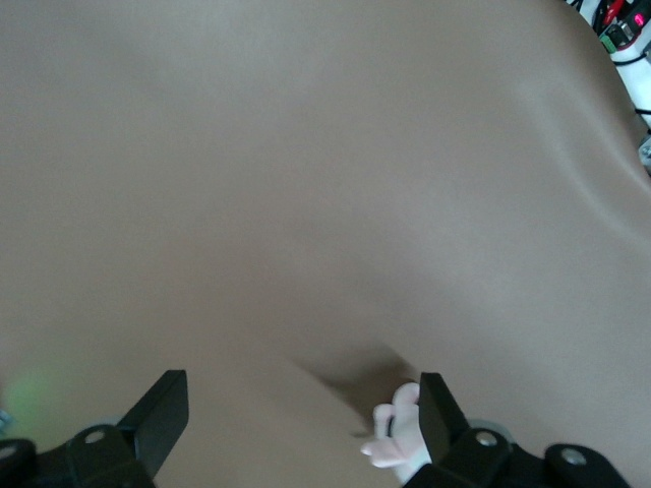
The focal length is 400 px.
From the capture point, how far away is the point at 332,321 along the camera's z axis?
58.9 centimetres

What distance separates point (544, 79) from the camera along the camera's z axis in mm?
501

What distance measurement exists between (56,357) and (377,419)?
1.629 ft

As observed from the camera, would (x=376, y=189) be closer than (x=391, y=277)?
Yes

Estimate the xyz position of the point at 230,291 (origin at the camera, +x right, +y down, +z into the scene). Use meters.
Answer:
(-0.140, 0.062, 0.565)

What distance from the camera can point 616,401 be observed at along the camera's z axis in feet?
2.150

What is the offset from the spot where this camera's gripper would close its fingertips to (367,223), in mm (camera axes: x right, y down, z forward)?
(65, -97, 382)

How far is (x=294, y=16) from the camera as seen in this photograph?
0.466 m

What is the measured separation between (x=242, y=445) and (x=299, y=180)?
1.466 ft

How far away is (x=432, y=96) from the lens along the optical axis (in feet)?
1.641

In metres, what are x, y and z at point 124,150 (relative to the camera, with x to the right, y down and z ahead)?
(-0.261, -0.125, 0.501)

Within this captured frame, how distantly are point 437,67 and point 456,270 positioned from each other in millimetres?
277

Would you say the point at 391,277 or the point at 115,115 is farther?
the point at 391,277

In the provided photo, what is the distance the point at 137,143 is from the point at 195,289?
208 mm

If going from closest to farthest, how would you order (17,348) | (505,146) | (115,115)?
1. (115,115)
2. (505,146)
3. (17,348)

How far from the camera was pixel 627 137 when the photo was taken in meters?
0.527

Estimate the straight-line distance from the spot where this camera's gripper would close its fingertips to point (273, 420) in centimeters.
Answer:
52.5

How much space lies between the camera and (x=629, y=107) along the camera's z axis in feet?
1.691

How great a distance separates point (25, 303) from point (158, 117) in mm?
331

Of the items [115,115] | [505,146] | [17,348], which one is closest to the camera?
[115,115]

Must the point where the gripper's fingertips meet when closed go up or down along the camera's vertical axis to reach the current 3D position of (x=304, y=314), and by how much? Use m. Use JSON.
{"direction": "down", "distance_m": 0.036}

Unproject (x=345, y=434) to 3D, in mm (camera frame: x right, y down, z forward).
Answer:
(28, 309, 651)

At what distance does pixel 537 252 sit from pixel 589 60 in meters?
0.258

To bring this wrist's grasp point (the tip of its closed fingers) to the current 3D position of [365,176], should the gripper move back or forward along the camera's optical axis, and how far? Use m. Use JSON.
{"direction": "forward", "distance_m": 0.363}

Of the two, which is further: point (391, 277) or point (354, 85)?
point (391, 277)

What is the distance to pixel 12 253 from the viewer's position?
0.532 metres

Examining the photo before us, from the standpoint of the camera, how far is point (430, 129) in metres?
0.513
